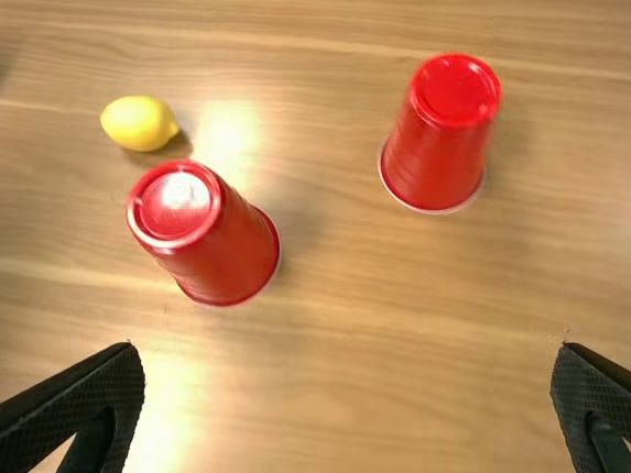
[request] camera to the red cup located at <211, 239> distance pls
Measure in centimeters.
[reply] 26.7 centimeters, roughly.
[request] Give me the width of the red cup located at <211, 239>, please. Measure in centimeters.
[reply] It measures about 6.7 centimeters.
